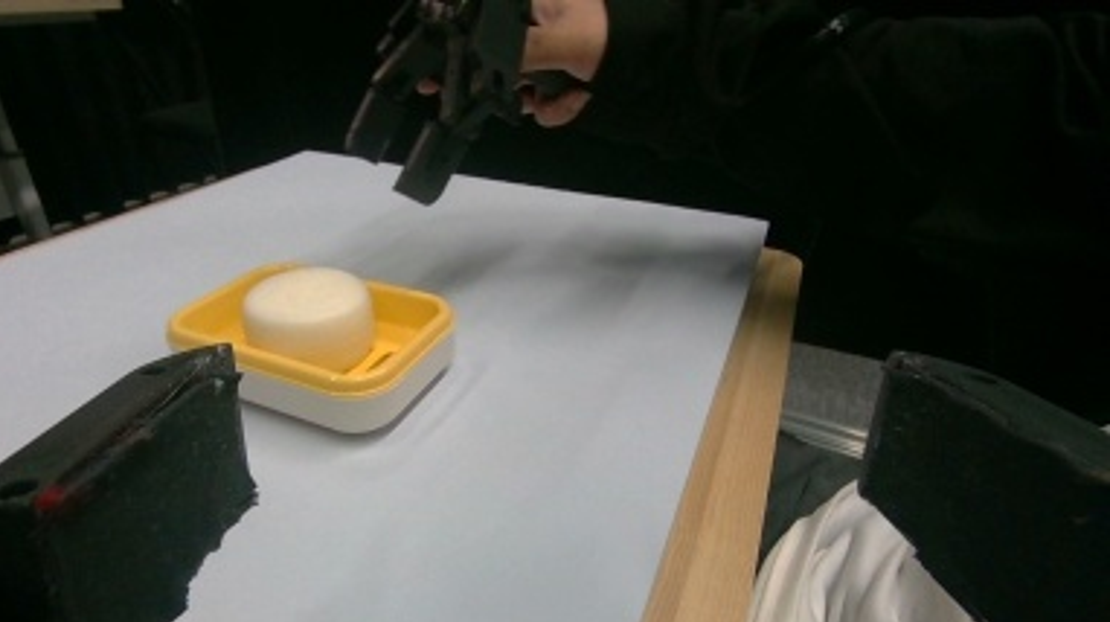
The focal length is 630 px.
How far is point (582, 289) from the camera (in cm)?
43.7
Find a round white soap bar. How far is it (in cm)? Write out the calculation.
Location: (306, 315)
Endpoints: (246, 297), (373, 328)
Size in the image = sqrt((373 - 246)**2 + (328 - 297)**2) = 131 px
Actual size ~ 6.4 cm
Distance = focal length * actual size / size in the image = 630 * 6.4 / 131 = 30.8 cm
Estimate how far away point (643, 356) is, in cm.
36.3
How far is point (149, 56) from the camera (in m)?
2.04
